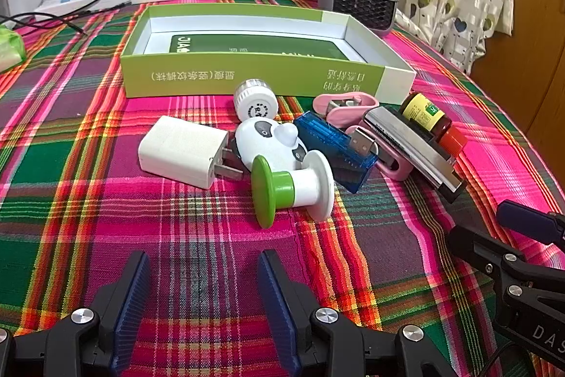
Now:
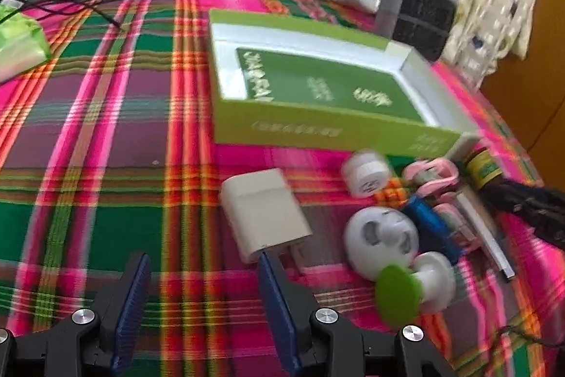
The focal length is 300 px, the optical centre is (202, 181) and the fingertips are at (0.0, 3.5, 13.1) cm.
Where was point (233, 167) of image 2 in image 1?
[136, 112]
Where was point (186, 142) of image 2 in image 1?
[106, 99]
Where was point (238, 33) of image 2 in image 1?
[174, 22]
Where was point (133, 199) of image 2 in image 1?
[55, 138]
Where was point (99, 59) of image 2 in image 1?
[61, 56]
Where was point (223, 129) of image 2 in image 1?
[130, 83]
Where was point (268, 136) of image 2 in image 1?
[171, 87]
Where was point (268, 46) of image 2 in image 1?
[203, 30]
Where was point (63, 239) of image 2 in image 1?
[2, 167]
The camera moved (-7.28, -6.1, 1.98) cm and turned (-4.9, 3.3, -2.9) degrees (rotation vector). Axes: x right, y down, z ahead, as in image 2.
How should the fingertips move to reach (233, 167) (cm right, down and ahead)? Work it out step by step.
In image 1: (136, 112)
Lens distortion: small
With the camera's turn undone = (136, 112) rotated by (4.9, -3.3, 2.9) degrees = (120, 79)
Disparity in x = 120 - 233 = -113 px
Pixels from centre = 120 - 202 = -82 px
Depth = (focal length · move right - pixels from centre · move ahead) / disparity = (300 · (-7.28) - (-82) · 1.98) / (-113) = (-2184 - (-162.36)) / (-113) = -2021.64 / (-113) = 17.9 cm
Right of the camera = (x - centre x) · depth / focal length = (233 - 202) · 17.9 / 300 = 1.8 cm
Down from the camera = (y - centre y) · depth / focal length = (167 - 181) · 17.9 / 300 = -0.8 cm
Offset = (right, down, depth) - fingertips = (1.8, -0.8, 17.9) - (0.0, 3.5, 13.1) = (1.8, -4.3, 4.8) cm
Between the fingers? no
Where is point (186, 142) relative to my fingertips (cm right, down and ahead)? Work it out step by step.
In image 1: (106, 99)
Lens distortion: too large to triangulate
Estimated depth ≈ 18.6 cm
Right of the camera = (x - centre x) · depth / focal length = (186 - 202) · 18.6 / 300 = -1.0 cm
Down from the camera = (y - centre y) · depth / focal length = (142 - 181) · 18.6 / 300 = -2.4 cm
Offset = (right, down, depth) - fingertips = (-1.0, -2.4, 18.6) - (0.0, 3.5, 13.1) = (-1.0, -5.9, 5.5) cm
Between the fingers? no
